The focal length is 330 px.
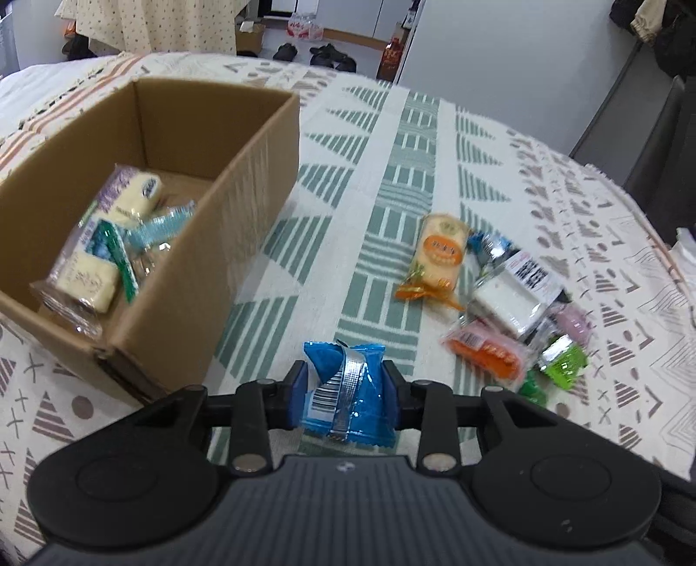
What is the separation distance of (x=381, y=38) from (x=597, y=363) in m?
2.54

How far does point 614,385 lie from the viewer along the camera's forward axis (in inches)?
8.29

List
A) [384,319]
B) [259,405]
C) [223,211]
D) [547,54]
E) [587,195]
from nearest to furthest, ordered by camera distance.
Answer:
1. [259,405]
2. [223,211]
3. [384,319]
4. [587,195]
5. [547,54]

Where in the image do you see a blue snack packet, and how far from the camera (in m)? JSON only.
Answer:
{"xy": [346, 390], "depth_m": 0.137}

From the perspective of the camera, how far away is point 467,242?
0.874 feet

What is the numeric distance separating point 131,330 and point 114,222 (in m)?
0.14

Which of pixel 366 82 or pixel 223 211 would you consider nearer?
pixel 223 211

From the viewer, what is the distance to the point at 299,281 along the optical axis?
21.2cm

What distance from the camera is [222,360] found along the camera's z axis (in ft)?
0.56

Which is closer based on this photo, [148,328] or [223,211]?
[148,328]

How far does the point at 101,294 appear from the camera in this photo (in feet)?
0.50

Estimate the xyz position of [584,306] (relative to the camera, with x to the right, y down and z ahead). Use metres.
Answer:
(0.242, 0.016, 0.260)

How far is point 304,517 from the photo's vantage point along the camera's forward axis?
1.77 inches

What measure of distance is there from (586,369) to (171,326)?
0.30 metres

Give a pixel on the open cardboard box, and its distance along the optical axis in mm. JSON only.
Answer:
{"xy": [244, 209], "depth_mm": 146}

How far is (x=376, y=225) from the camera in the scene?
259mm

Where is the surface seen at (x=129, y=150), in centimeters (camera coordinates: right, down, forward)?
(-18.0, -11.7, 20.8)

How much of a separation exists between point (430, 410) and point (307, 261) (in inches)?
6.23

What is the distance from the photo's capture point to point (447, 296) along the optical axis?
212 millimetres
